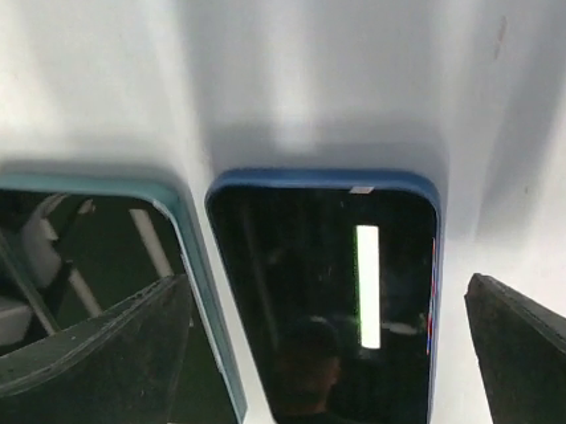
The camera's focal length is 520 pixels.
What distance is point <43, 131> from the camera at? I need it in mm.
171 mm.
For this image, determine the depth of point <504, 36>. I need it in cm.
12.1 cm.
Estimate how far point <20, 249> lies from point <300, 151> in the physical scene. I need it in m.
0.113 m.
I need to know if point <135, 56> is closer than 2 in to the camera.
No.
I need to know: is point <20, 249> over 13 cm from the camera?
Yes.
